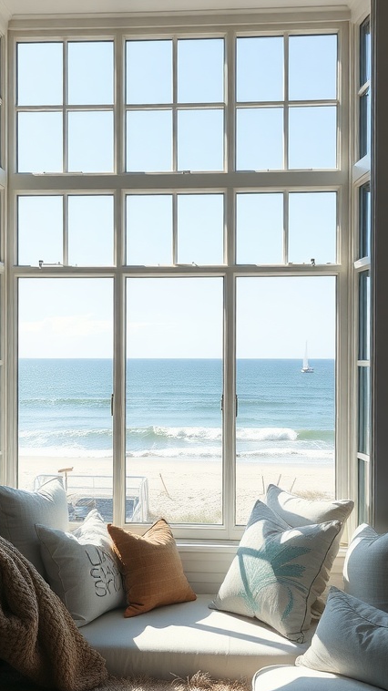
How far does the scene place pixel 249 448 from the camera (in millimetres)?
3679

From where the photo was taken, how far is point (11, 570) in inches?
103

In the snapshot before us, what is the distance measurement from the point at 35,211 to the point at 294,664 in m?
2.60

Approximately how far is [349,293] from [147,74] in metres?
1.59

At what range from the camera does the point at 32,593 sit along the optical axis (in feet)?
8.66

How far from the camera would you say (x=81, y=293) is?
373 centimetres

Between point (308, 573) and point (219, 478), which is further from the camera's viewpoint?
point (219, 478)

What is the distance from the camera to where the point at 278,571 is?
3.02 meters

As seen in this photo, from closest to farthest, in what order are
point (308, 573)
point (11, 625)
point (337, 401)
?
point (11, 625) → point (308, 573) → point (337, 401)

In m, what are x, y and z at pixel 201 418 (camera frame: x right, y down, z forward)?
(0.04, 0.40, 3.75)

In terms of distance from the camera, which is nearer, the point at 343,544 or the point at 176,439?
the point at 343,544

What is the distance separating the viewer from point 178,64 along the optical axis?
377 centimetres

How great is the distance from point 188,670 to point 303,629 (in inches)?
21.0

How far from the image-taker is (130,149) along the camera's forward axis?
12.3ft

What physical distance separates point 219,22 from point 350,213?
3.97 ft

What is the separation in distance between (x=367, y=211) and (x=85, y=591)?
226 cm

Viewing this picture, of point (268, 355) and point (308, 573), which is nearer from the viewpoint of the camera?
point (308, 573)

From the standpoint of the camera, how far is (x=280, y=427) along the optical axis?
3688 millimetres

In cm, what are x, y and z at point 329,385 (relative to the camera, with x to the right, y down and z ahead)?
(71, 21, 366)

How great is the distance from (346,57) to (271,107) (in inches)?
17.8

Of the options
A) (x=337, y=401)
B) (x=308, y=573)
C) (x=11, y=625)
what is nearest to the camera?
(x=11, y=625)

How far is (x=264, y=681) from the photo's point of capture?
2.41 m

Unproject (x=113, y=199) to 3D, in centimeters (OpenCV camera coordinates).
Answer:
(-43, -78, 374)
